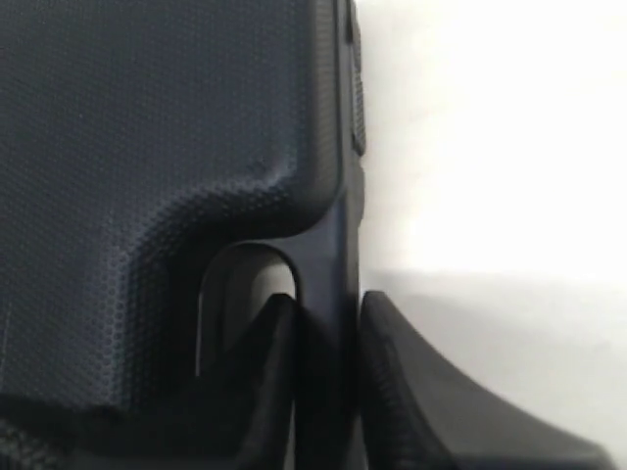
1. I'd like the distance from the camera to the surface at <94, 263>.
Approximately 11 cm.
2. Which one is closer up, the surface at <324, 227> or the surface at <424, 331>?
Pretty sure it's the surface at <324, 227>.
3. Depth reading at the surface at <326, 369>?
Around 10 cm.
4. What's the depth to the surface at <131, 153>?
Roughly 11 cm from the viewpoint.
5. What is the depth value of the surface at <284, 341>?
Its depth is about 9 cm.
6. So how far away from us is the surface at <226, 179> in this picture?
10 cm.
7. Can you measure the surface at <94, 263> to the surface at <424, 331>?
Approximately 9 cm.
